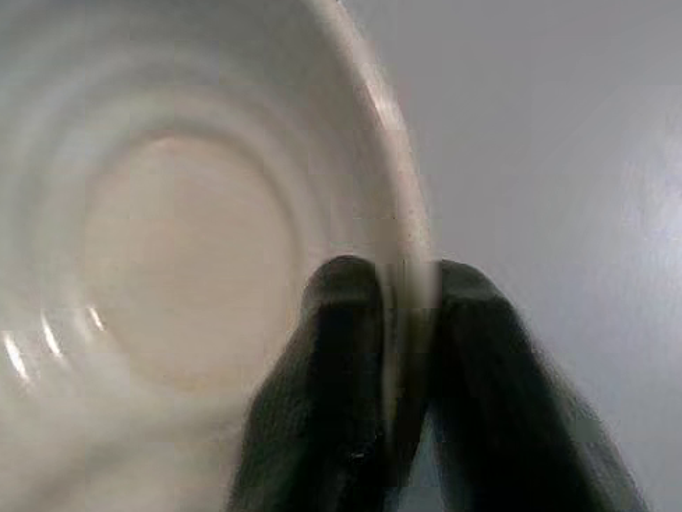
the depth at the spot at pixel (2,282)? Reply in plain English. Roughly 15.3 cm from the viewpoint.
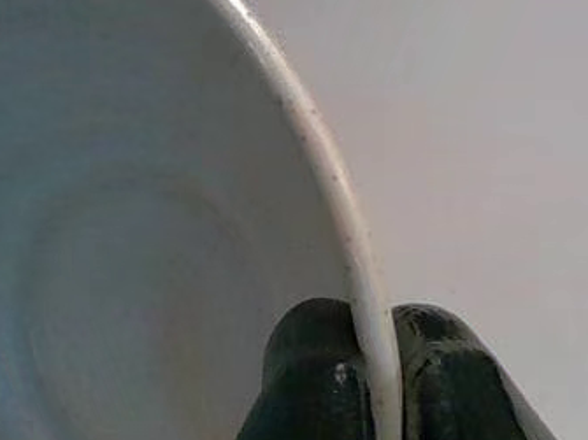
the depth at the spot at pixel (114,62)? Reply in plain English. Roughly 11.8 cm from the viewpoint.
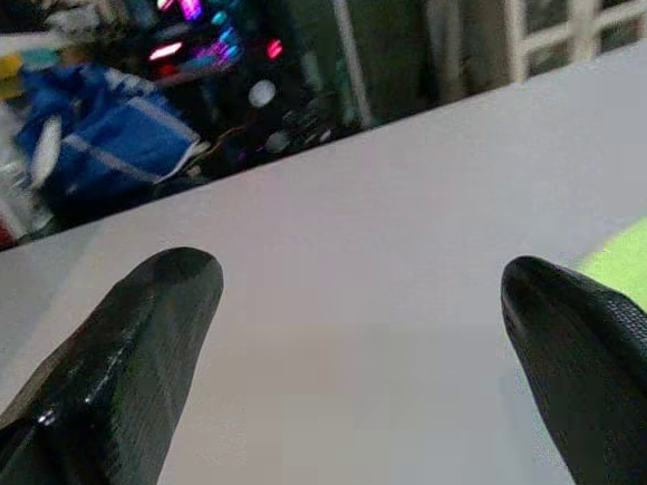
the depth at the spot at pixel (541,294)? Reply in plain English. Roughly 8.5 cm from the viewpoint.
